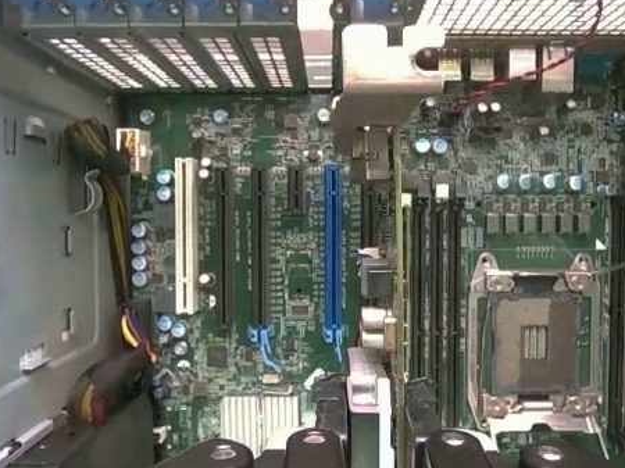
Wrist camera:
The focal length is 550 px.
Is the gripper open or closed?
Closed on a part
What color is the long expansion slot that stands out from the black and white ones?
Blue
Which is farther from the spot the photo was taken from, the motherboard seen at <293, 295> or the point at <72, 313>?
motherboard seen at <293, 295>
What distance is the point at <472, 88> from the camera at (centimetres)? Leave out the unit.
30.1
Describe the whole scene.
The camera looks down into an open computer case with a circuit board full of slots, capacitors and a square metal-framed processor socket on the right. Bundled cables run along the left side, and vented metal slot covers line the top. Black gripper fingers reach in from the bottom edge, around a card with a metal bracket that stands upright near the middle.
